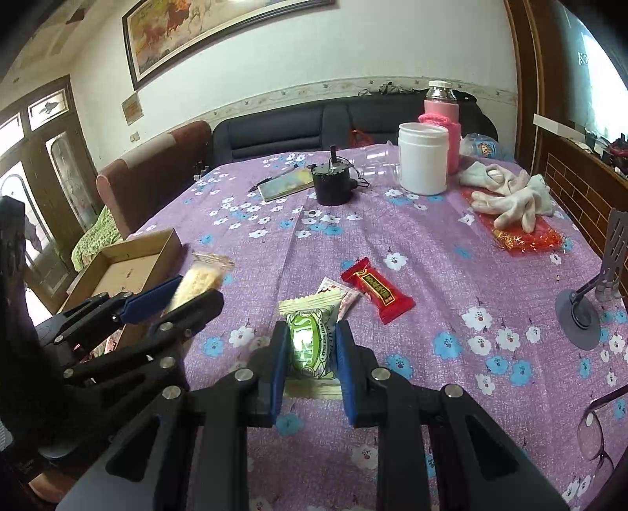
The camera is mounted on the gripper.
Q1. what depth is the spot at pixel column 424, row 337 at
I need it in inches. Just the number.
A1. 7.0

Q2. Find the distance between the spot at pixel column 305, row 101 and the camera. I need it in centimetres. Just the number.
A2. 137.6

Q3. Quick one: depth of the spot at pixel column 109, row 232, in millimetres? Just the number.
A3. 1478

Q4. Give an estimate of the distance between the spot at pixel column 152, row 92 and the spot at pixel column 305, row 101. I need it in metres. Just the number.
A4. 1.494

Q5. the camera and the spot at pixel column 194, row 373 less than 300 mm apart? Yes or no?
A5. Yes.

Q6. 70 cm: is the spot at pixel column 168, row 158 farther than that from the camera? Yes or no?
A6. Yes.

